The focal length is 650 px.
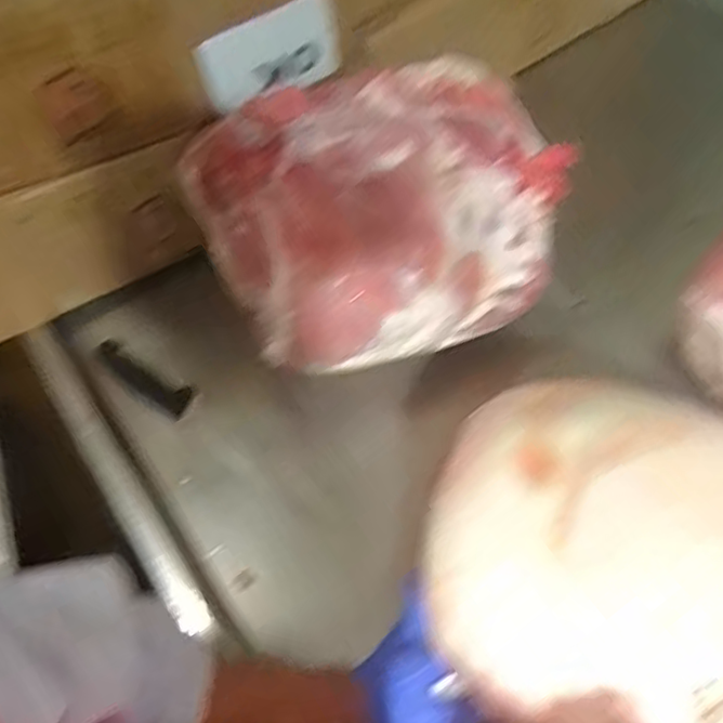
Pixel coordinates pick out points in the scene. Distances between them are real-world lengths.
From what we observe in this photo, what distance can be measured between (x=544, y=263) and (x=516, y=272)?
3.3cm

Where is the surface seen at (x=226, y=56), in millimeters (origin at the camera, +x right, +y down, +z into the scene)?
(-133, -301, 652)

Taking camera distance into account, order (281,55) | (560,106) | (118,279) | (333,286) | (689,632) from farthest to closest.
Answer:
(560,106)
(118,279)
(281,55)
(333,286)
(689,632)

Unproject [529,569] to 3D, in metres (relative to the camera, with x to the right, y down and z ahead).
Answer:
(0.096, 0.119, 0.373)

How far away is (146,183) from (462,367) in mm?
394

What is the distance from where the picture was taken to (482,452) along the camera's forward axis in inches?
17.16

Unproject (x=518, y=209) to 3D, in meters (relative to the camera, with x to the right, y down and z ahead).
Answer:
(0.156, -0.151, 0.651)

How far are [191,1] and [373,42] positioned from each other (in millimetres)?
277

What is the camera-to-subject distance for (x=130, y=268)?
2.572 feet

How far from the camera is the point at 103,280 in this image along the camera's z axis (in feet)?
2.549

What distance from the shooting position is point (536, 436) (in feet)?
1.442

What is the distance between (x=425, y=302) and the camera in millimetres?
607

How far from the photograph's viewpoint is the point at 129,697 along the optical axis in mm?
346

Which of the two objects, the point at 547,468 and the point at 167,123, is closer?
the point at 547,468

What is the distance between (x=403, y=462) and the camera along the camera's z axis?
69.2cm

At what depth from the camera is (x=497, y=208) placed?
0.641 meters

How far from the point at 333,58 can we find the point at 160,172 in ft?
0.757

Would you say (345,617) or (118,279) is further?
(118,279)

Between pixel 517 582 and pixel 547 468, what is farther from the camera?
pixel 547 468

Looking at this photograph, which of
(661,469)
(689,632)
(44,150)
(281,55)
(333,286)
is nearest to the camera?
(689,632)

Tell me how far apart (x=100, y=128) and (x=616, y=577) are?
59.5cm

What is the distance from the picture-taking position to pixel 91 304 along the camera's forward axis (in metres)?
0.796

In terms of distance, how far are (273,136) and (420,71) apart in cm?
16.7
